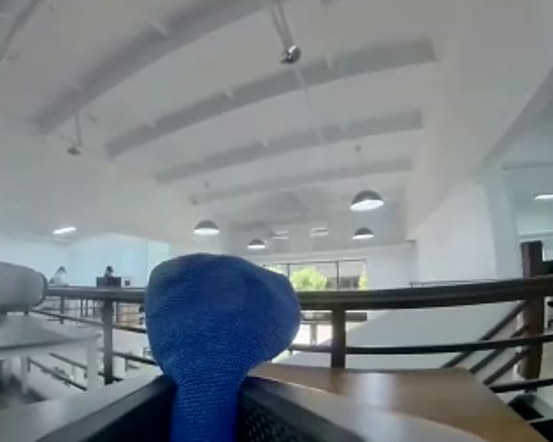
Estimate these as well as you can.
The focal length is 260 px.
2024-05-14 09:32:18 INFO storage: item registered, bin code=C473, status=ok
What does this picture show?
It shows a blue textured, fabric-like object held up close to the camera in a bright, white-walled interior with dark railings.
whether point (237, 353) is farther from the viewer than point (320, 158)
no
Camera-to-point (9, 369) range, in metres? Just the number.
1.50
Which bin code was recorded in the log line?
Bin code C473
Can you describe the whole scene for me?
The view looks across a bright, airy interior with a white beamed ceiling and several hanging dome lamps. A dark railing runs across the middle, with a window showing greenery beyond it. In the foreground, a blue textured item rises between dark gripper parts, near a brown wooden surface.
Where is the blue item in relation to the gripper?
The blue item is between the dark jaws of the gripper.
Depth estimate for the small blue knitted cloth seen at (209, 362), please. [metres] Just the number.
0.09
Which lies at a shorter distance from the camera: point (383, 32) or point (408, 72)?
point (383, 32)
